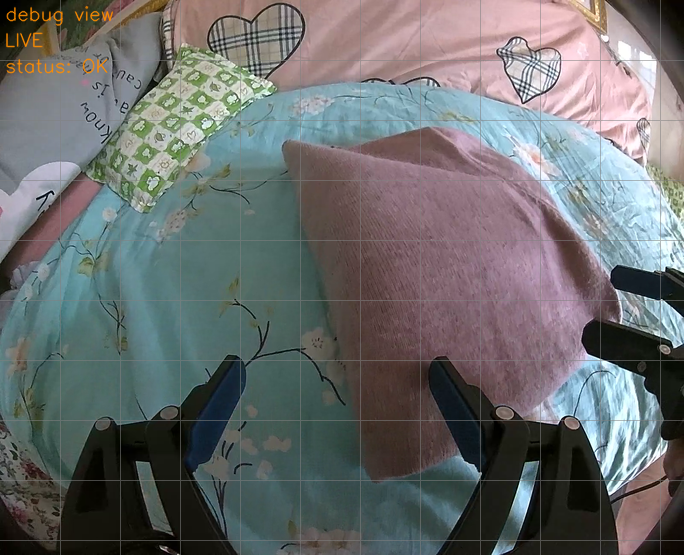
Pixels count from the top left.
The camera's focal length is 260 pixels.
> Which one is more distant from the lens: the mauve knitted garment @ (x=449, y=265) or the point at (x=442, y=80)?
The point at (x=442, y=80).
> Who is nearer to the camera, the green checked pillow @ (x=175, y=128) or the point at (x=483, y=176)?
The point at (x=483, y=176).
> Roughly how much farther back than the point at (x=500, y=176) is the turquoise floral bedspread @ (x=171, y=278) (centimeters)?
~4.0 cm.
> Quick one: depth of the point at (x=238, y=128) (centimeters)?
~37.8 cm.
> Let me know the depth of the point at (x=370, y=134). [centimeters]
~34.0 cm.
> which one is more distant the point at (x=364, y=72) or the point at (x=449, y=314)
The point at (x=364, y=72).
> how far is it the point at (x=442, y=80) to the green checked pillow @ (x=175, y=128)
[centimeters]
~54.2 cm.
